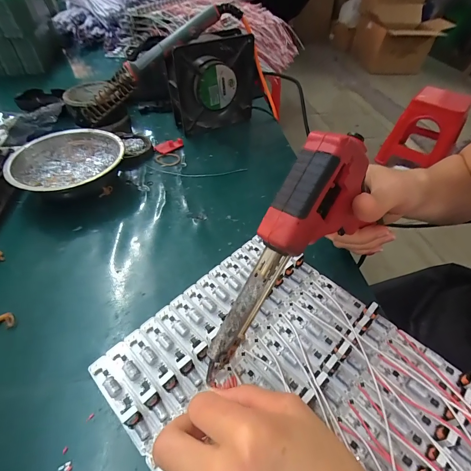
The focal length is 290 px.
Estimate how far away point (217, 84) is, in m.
0.41
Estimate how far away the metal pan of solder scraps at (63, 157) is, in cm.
35.4
